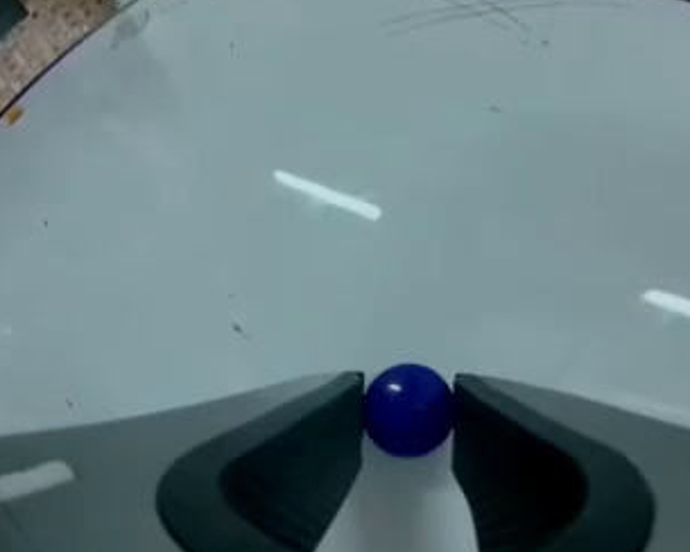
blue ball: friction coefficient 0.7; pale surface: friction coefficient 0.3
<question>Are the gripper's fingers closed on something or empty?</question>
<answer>The fingers are closed on a round blue object.</answer>
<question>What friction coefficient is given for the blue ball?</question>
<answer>The blue ball's friction coefficient is given as 0.7.</answer>
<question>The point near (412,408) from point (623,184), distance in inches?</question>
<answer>5.6 inches.</answer>
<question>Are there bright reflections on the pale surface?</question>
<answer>Yes, there are.</answer>
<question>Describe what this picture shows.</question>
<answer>A dark gripper holds a shiny blue ball above a glossy pale surface with a few marks and light reflections, and a patterned area shows in the top left corner.</answer>
